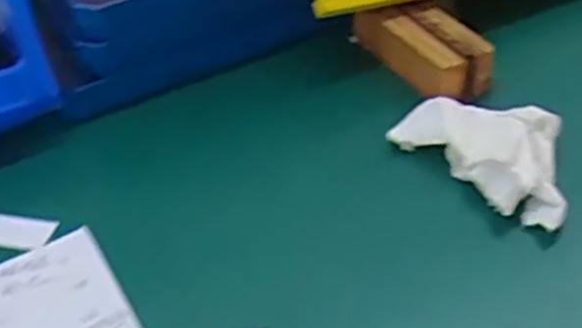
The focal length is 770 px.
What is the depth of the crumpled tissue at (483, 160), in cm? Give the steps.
Edges: (407, 114), (565, 218)
Physical size ≈ 9.8 cm
Apparent size = √((565 - 407)² + (218 - 114)²) = 189 px
Depth = focal length · physical size / apparent size = 770 · 9.8 / 189 = 39.9 cm
